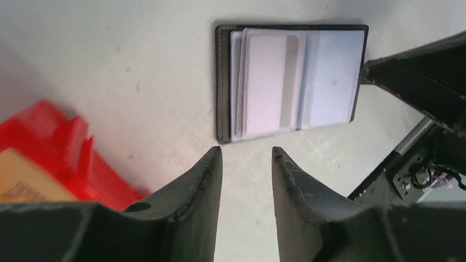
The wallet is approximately 3.9 inches in width.
